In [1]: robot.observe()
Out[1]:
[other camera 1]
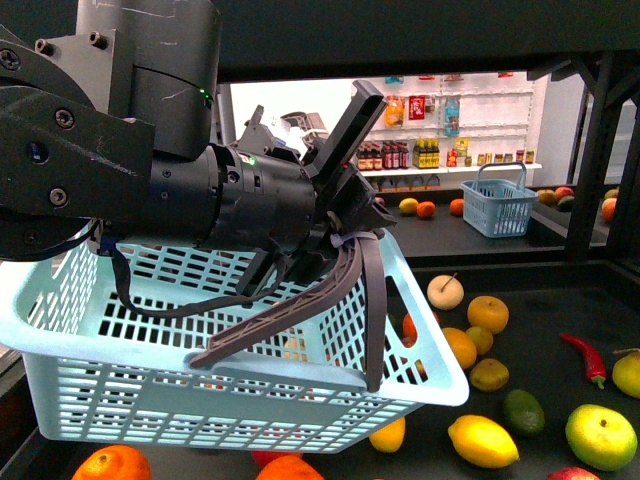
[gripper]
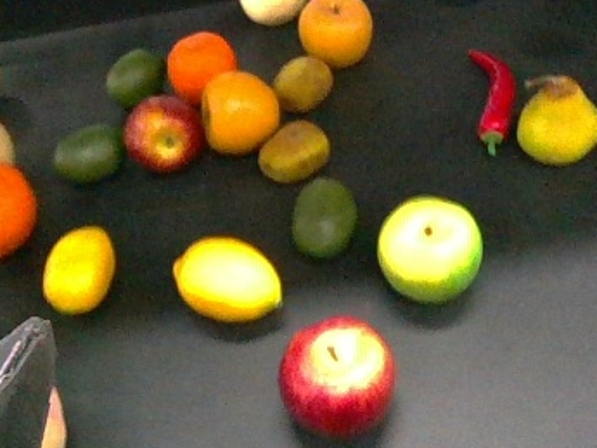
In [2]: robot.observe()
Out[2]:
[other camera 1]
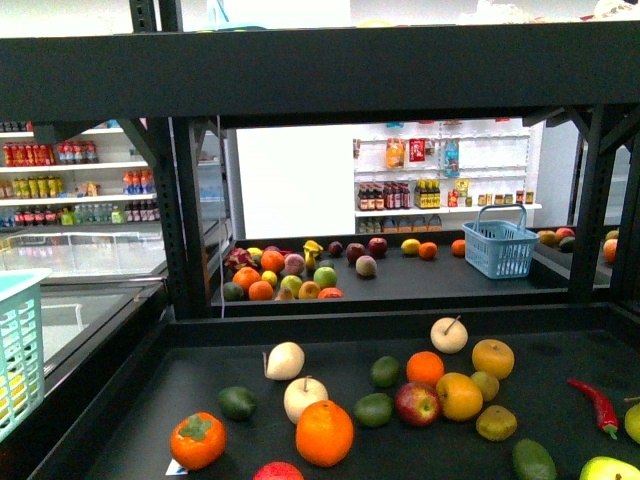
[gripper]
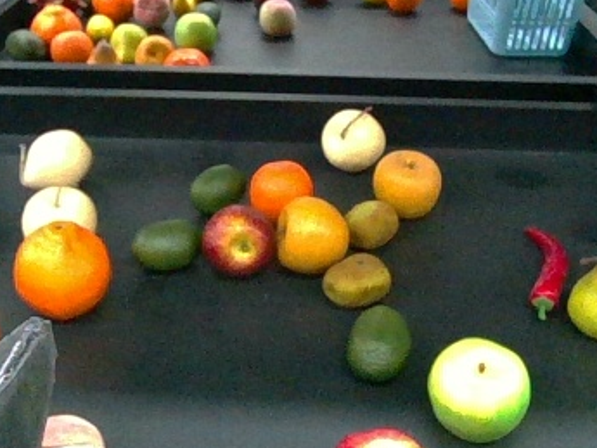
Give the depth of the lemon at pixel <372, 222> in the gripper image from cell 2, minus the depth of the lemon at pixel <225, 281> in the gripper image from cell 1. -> 10.0in
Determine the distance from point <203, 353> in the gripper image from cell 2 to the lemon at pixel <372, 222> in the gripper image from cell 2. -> approx. 10.4in
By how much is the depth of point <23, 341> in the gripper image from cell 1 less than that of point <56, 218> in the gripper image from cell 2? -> 26.3in
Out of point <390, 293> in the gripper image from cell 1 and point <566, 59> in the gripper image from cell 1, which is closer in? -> point <390, 293> in the gripper image from cell 1
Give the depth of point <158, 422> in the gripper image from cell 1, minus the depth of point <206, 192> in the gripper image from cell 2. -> -13.5in
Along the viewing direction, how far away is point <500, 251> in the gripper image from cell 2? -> approx. 32.8in
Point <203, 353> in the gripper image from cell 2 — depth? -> approx. 26.8in
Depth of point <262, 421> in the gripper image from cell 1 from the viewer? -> approx. 20.7in
